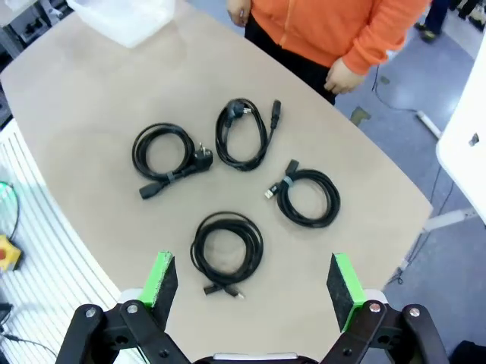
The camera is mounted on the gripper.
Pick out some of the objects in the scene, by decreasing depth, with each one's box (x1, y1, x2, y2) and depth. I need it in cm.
coiled black cable: [216, 99, 281, 171], 54.0 cm
coiled black cable: [265, 160, 340, 228], 51.6 cm
translucent plastic bin: [67, 0, 175, 48], 51.4 cm
coiled black cable: [131, 123, 213, 199], 50.7 cm
coiled black cable: [190, 212, 264, 298], 49.0 cm

